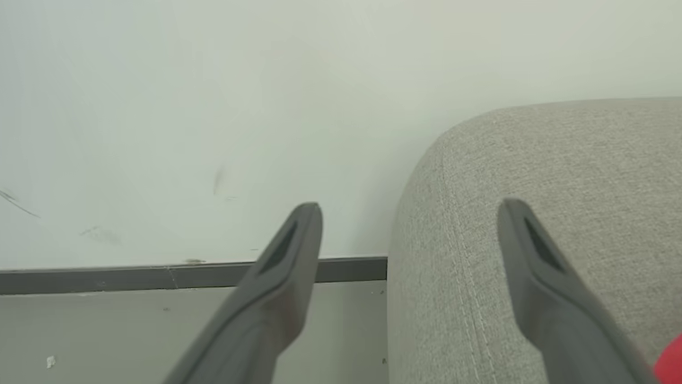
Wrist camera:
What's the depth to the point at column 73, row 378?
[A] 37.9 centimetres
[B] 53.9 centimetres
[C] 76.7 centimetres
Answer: B
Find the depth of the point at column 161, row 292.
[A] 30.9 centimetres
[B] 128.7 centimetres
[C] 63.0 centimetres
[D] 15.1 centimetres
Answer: C
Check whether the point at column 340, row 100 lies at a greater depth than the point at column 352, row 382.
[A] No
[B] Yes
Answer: A
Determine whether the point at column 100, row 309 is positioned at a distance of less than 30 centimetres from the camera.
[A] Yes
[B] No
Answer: B
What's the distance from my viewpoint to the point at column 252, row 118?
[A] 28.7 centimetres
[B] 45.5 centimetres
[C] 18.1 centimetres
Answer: B
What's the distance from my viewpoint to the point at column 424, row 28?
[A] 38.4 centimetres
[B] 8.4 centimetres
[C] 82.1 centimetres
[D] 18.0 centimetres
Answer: A
